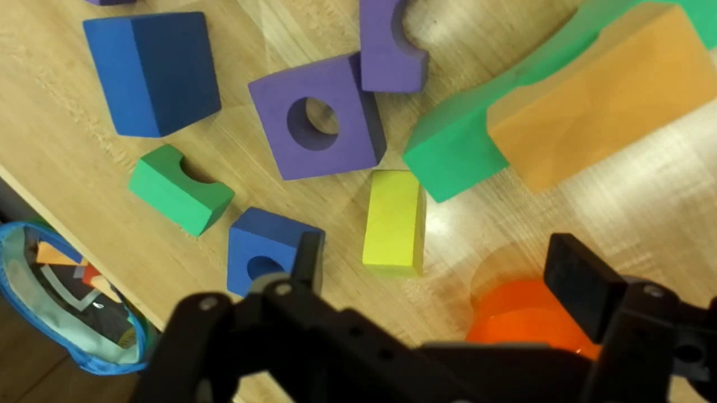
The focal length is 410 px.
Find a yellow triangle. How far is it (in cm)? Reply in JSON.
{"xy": [394, 218], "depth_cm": 30.8}
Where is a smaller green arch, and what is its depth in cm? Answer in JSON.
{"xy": [182, 190], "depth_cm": 34.6}
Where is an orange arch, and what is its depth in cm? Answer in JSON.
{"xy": [605, 100], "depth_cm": 15.7}
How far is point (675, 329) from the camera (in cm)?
9.3
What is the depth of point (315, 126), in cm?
32.5
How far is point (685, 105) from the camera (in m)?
0.15
